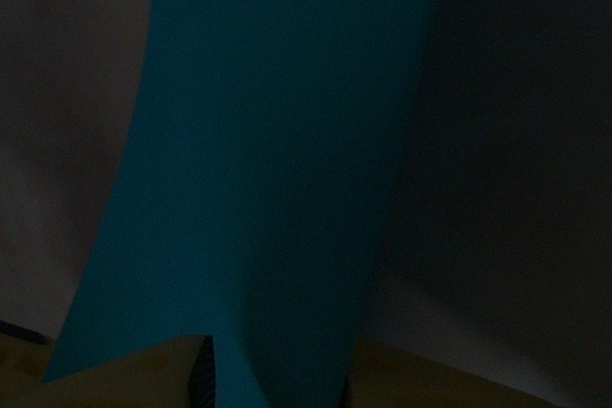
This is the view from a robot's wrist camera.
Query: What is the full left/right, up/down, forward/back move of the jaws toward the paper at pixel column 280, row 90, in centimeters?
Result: 0.2cm to the right / 3.5cm up / 3.8cm forward
